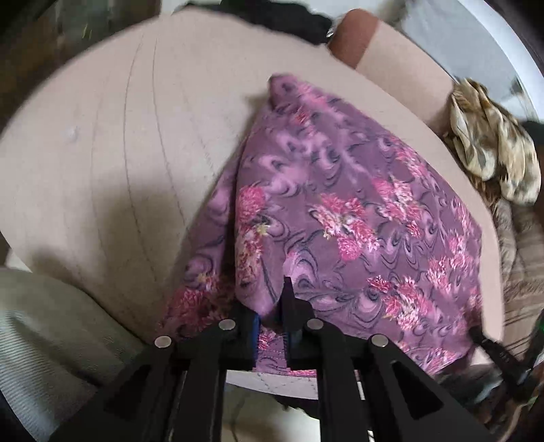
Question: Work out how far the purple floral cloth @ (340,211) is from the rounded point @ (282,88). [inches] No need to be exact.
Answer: About 5 in

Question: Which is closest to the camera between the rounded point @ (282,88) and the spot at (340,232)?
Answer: The spot at (340,232)

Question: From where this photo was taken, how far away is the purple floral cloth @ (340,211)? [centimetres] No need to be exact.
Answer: About 16 cm

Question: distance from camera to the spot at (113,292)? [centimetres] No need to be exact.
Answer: About 11 cm

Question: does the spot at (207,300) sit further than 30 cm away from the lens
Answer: No

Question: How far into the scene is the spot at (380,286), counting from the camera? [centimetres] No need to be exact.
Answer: About 14 cm

